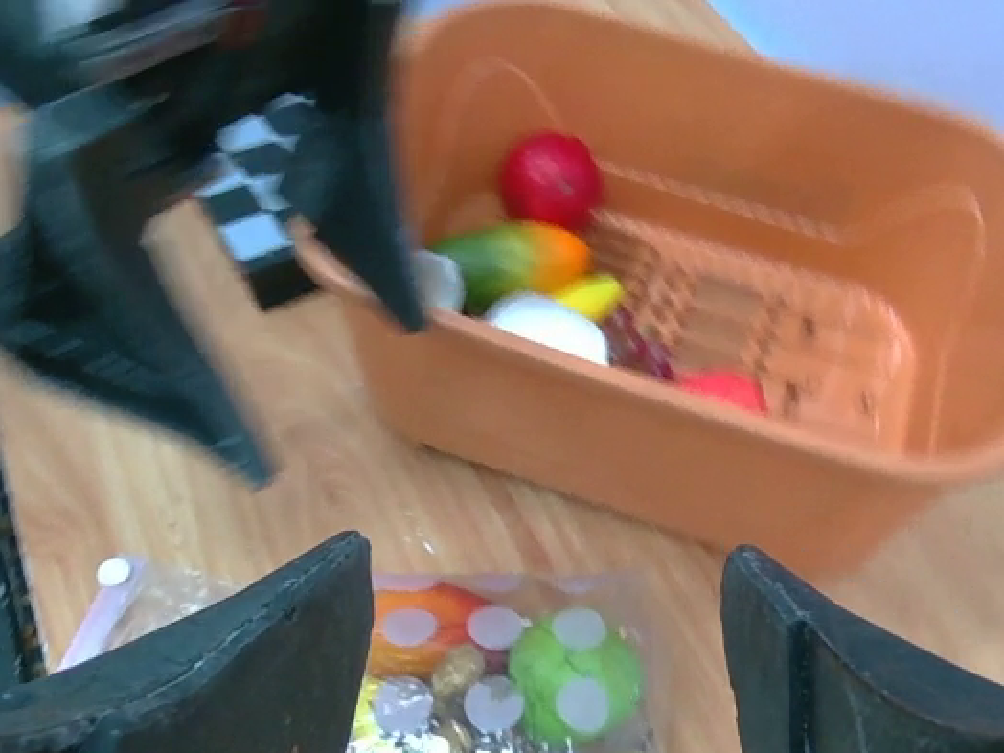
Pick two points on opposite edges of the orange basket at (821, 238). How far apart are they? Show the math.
Physical size ≈ 29.2 cm
Opposite edges: (616, 509), (762, 61)
Size in the image = √((762 − 616)² + (509 − 61)²) = 471 px
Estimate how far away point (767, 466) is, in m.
0.385
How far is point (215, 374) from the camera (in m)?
0.228
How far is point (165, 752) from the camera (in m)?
0.075
